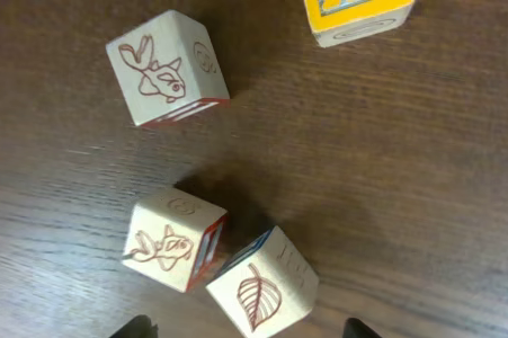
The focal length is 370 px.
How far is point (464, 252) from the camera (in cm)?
14.4
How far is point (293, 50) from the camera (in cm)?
14.5
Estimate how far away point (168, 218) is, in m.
0.143
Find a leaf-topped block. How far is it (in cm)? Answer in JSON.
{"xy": [263, 286], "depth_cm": 13.7}
